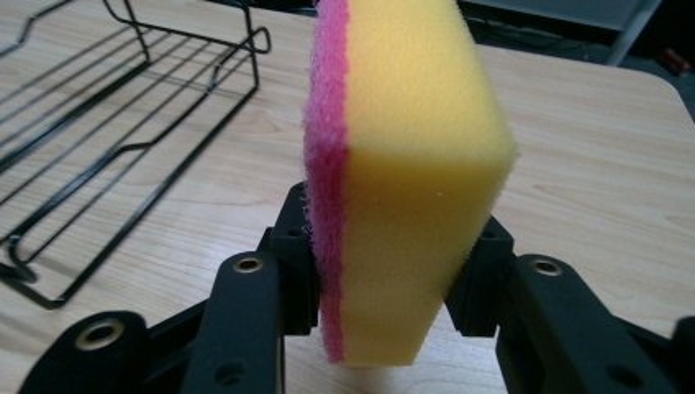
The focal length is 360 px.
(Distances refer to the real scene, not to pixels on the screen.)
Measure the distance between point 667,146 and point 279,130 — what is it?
278 millimetres

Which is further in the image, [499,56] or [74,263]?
[499,56]

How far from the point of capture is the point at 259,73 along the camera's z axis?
11.73 inches

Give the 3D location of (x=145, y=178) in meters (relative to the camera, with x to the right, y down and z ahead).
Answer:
(-0.125, -0.012, 0.220)

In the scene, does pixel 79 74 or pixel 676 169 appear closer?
pixel 676 169

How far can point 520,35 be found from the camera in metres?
1.782

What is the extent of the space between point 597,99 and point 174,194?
0.326m

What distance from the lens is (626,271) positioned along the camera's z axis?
0.188m

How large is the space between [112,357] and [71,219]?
18.9 centimetres

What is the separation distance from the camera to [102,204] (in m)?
0.206

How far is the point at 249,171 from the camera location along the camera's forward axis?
0.226 metres

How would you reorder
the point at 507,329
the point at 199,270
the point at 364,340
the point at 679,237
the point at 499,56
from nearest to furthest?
the point at 507,329
the point at 364,340
the point at 199,270
the point at 679,237
the point at 499,56

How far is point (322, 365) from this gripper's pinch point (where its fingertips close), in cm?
8.1

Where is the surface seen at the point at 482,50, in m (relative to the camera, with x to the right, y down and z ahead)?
(0.128, -0.138, 0.333)

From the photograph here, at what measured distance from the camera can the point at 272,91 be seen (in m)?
0.282

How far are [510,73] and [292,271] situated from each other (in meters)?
0.305

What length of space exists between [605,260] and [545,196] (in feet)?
0.157

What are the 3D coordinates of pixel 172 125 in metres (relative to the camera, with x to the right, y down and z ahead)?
(-0.123, -0.050, 0.252)

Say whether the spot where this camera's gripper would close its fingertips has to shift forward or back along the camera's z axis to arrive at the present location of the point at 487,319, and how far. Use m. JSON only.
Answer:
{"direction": "back", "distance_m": 0.032}

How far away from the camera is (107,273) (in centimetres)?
17.9

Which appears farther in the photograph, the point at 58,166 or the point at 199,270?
the point at 58,166

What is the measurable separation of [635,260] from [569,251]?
35mm

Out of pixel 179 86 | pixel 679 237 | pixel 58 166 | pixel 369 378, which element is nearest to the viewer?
pixel 369 378

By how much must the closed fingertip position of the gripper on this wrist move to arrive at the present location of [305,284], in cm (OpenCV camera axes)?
(-1.8, 1.2, -3.6)

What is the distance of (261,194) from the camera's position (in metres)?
0.214

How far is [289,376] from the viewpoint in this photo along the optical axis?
15.1 centimetres

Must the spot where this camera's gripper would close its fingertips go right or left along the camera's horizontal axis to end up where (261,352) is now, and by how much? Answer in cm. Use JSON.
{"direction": "left", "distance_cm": 2.1}
